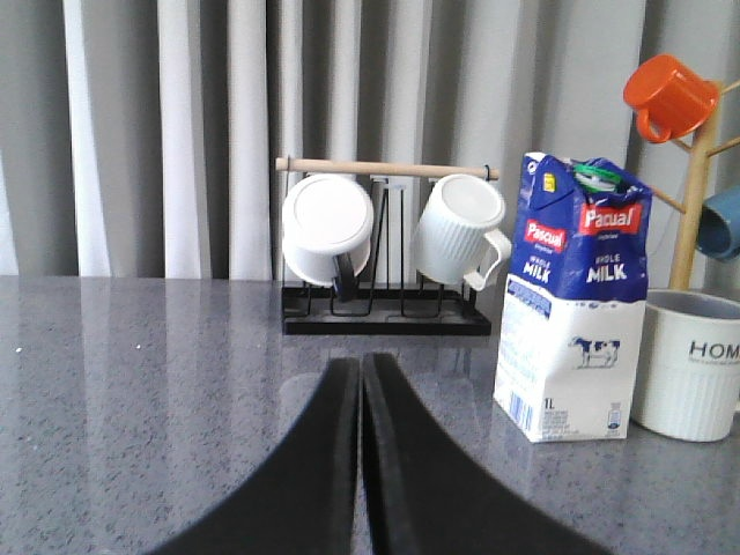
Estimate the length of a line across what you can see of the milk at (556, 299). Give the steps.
Actual size ≈ 9.8 cm
Edges: (504, 293), (644, 309)
Size in the image = √((644 - 504)² + (309 - 293)²) = 141 px
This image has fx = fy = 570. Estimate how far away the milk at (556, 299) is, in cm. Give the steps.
Distance from the camera = focal length × actual size / size in the image = 570 × 9.8 / 141 = 39.6 cm
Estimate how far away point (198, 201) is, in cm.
73.4
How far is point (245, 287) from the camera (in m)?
0.74
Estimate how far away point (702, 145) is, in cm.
67.3
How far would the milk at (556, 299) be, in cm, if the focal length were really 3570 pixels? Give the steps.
Distance from the camera = focal length × actual size / size in the image = 3570 × 9.8 / 141 = 248.1 cm
